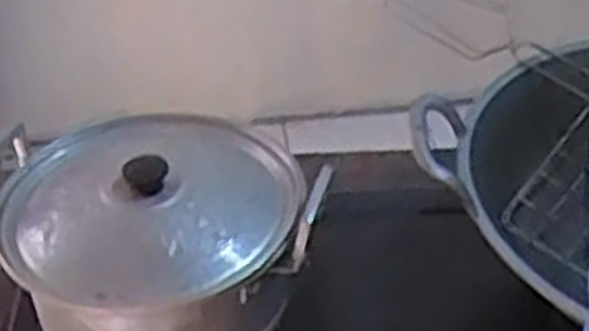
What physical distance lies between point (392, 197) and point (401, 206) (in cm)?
1.9

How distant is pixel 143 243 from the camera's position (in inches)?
27.30

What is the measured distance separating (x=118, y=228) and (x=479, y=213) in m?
0.25

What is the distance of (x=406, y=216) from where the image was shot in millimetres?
945

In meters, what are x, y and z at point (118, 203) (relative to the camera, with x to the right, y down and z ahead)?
(-0.122, 0.026, 0.715)

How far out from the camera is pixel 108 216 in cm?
71.1

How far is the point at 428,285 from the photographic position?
887 mm

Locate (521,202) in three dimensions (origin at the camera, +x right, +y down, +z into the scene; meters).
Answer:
(0.178, 0.029, 0.831)

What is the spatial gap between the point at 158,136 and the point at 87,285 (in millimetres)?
161

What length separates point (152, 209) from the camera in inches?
27.90

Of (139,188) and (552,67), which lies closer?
(139,188)

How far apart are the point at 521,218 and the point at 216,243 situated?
264mm

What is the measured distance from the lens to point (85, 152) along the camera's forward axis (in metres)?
0.80

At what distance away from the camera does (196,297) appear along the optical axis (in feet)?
2.18

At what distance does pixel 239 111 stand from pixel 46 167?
47.91 inches

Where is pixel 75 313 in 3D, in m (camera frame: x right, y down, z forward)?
(-0.145, 0.098, 0.682)

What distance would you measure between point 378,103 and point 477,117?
4.211 feet

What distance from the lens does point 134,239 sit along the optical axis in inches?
27.40

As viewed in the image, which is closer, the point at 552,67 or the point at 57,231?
the point at 57,231

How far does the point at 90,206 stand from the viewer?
72.1 centimetres
